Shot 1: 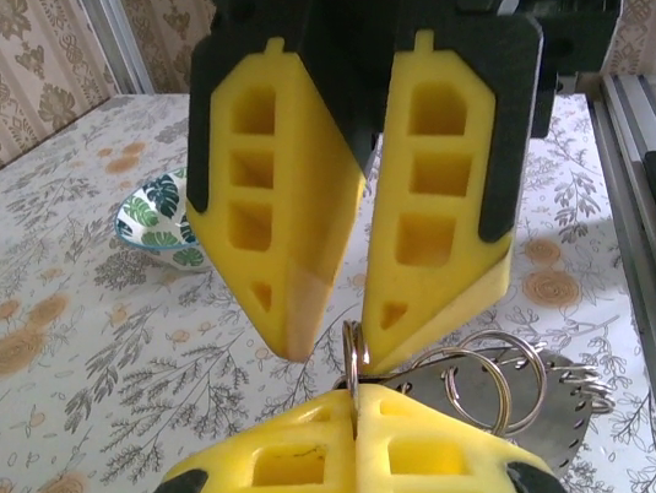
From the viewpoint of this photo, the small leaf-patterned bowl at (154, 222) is 42.2 cm away.
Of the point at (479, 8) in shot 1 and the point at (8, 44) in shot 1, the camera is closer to the point at (479, 8) in shot 1.
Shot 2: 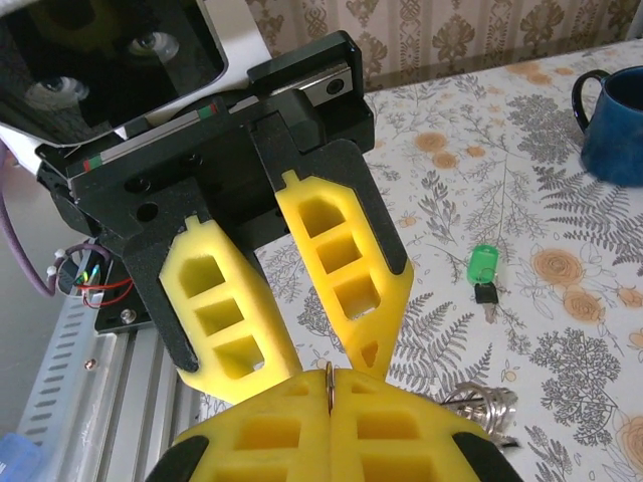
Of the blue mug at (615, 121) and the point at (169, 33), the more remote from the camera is the blue mug at (615, 121).
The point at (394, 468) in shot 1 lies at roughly 7.4 cm from the camera.
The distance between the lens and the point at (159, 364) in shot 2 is 34.3 cm.
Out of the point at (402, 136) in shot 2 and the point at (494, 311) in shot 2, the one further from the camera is the point at (402, 136) in shot 2.
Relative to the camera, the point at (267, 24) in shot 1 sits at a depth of 10.1 cm.
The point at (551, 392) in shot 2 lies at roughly 27.9 cm from the camera.
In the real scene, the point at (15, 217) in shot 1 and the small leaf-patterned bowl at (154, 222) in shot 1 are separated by 21.0 cm, point to point.
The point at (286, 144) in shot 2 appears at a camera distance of 11.0 cm.
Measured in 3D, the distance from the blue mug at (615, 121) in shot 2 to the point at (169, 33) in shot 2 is 41.1 cm.
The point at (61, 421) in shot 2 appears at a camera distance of 31.9 cm.
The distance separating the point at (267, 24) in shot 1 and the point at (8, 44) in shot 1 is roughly 70.3 cm.
